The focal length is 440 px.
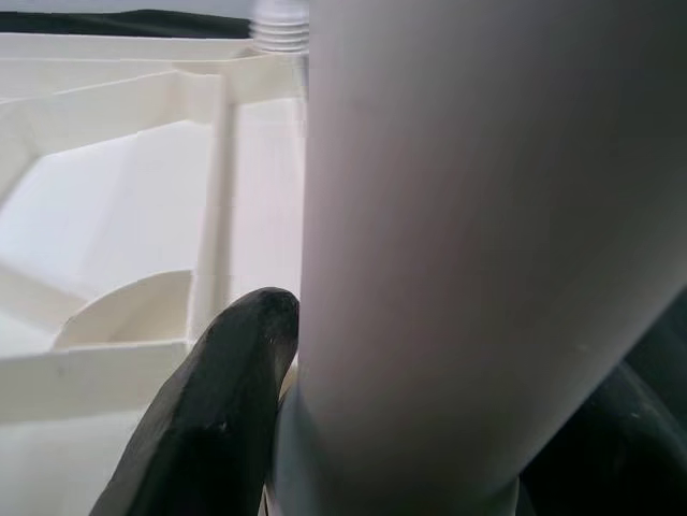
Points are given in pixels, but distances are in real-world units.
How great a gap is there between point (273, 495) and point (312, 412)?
0.019 meters

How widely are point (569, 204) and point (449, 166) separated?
0.013 meters

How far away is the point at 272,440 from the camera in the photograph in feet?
0.220

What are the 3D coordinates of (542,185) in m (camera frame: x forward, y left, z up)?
(0.044, -0.020, 0.007)

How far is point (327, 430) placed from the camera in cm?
6.1

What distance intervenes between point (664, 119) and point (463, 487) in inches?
2.00

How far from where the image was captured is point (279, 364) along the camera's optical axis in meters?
0.072

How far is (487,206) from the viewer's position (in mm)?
46

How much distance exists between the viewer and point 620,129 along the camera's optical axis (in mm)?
41

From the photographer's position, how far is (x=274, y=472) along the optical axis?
6.9cm

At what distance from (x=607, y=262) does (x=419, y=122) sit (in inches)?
1.05

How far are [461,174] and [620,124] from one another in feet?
0.050

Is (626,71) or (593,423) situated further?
(593,423)

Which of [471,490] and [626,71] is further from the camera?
[471,490]

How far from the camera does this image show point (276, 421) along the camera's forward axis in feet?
0.226

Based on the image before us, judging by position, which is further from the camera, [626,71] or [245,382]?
[245,382]

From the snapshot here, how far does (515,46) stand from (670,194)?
0.022 metres

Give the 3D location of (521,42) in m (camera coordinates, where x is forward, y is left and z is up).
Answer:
(0.039, -0.016, 0.019)

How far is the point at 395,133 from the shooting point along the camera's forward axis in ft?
0.156

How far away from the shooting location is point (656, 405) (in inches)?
2.34

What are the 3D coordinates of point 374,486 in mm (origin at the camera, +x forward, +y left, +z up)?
(62, -4, -33)
